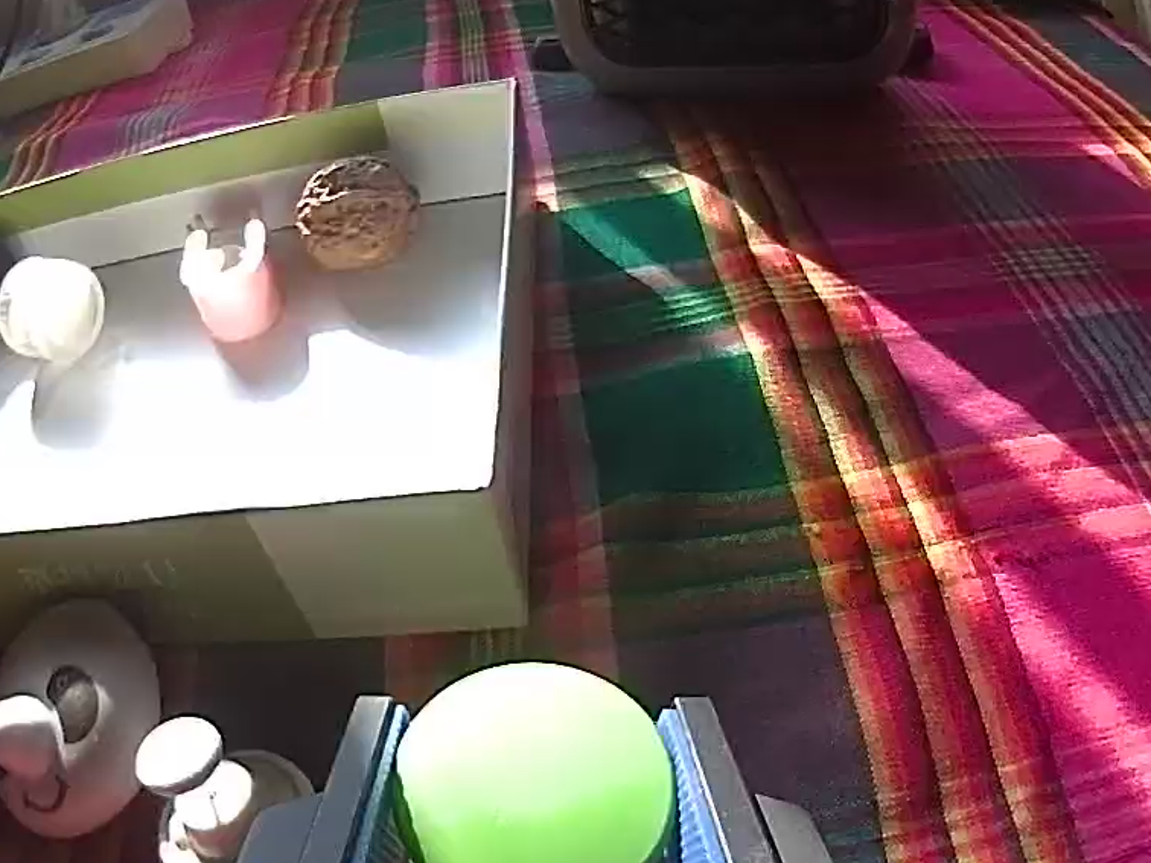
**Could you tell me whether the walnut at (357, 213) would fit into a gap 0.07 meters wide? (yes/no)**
yes

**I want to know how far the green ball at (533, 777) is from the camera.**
It's 0.106 meters away.

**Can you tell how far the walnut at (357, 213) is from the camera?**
The camera is 0.223 meters from the walnut at (357, 213).

